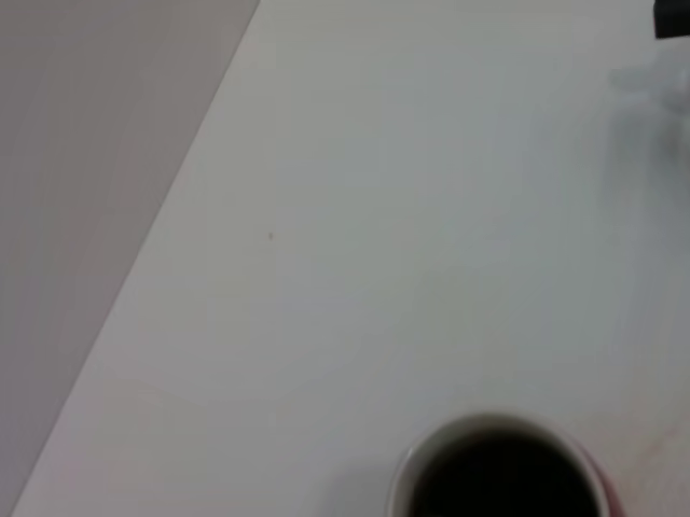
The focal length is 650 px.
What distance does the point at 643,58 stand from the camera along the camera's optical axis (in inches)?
16.39

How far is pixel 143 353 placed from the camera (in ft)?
1.472

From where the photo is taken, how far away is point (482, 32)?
479mm

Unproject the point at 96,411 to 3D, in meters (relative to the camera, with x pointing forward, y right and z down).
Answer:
(0.438, -0.160, 0.100)

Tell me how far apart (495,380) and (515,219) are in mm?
102

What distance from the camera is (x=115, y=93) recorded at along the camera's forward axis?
17.70 inches

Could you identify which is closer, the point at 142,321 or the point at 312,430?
the point at 312,430

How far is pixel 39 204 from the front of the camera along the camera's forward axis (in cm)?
40.5

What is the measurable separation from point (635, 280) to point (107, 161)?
33.9 cm

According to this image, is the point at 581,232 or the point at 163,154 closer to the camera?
the point at 581,232

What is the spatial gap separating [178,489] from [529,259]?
0.245 meters

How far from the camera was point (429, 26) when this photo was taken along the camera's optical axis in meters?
0.503

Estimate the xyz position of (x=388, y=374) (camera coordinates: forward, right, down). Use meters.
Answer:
(0.374, 0.029, 0.065)

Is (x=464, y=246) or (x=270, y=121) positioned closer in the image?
(x=464, y=246)

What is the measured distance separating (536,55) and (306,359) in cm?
25.7

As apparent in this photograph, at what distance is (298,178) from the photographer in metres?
0.476

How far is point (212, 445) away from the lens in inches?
15.56

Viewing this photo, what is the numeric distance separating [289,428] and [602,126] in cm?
26.1

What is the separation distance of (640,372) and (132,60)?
0.375 meters

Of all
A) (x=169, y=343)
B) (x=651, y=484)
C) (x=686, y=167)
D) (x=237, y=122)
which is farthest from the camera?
(x=237, y=122)

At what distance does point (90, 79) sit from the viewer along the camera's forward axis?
42.8 cm

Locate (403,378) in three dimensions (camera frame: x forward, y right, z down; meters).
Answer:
(0.370, 0.037, 0.066)

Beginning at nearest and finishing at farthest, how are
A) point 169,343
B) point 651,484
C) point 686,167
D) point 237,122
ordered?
1. point 651,484
2. point 686,167
3. point 169,343
4. point 237,122
